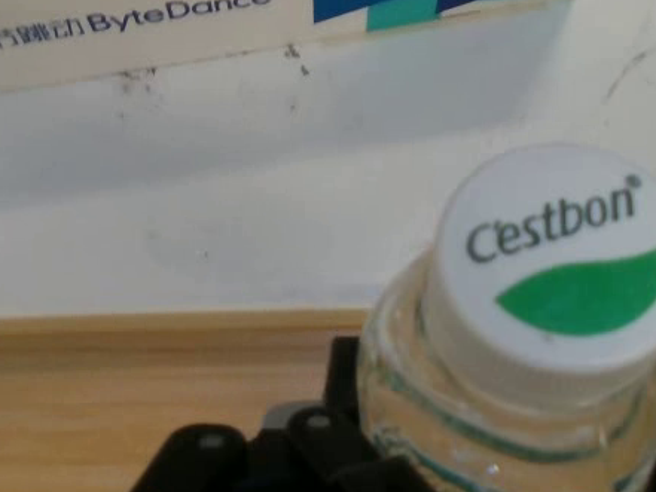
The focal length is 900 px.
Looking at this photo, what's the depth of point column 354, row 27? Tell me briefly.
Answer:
Roughly 40.2 centimeters from the viewpoint.
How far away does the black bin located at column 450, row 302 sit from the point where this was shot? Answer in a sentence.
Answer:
I don't see a black bin.
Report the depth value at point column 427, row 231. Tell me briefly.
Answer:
About 37.7 centimeters from the camera.
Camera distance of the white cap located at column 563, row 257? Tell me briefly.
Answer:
Roughly 11.8 centimeters from the viewpoint.
